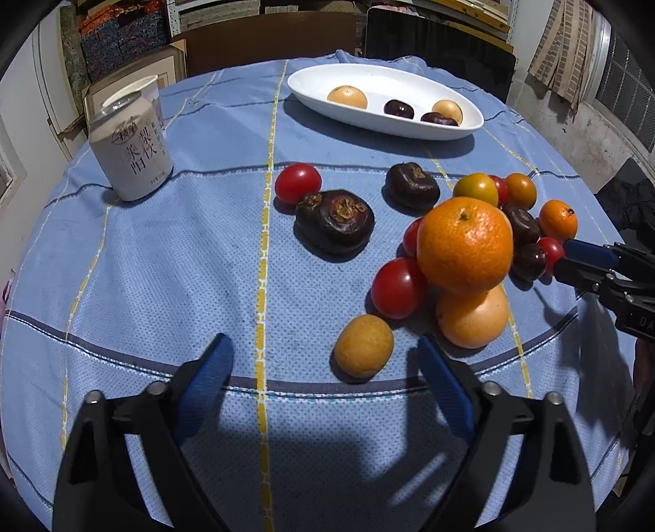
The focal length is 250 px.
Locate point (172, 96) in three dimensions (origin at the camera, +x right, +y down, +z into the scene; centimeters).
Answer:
(-30.0, -34.4, 34.2)

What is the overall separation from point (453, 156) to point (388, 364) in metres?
0.229

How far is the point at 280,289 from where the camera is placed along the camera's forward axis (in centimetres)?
14.0

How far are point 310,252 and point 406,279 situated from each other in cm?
6.2

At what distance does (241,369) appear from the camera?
11.4cm

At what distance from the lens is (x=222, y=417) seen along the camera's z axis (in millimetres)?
100

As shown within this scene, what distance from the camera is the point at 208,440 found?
0.305 ft

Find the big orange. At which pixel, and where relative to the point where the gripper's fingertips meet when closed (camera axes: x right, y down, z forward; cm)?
[464,244], offset (5.5, -4.4, -4.4)

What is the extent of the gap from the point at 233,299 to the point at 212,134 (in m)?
0.205

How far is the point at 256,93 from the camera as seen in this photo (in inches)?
11.98

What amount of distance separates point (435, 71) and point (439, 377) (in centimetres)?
73.3

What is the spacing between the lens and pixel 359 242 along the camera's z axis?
142 mm

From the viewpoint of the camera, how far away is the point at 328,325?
130 mm

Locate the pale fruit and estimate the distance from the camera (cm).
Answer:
[473,316], 10.6 cm

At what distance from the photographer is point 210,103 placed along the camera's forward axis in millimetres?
285

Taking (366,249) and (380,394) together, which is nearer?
(380,394)

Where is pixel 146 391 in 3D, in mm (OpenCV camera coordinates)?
(-60, 41, 62)

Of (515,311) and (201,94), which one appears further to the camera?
(201,94)

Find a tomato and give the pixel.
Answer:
[411,236]

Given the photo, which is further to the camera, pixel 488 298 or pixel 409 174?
pixel 409 174
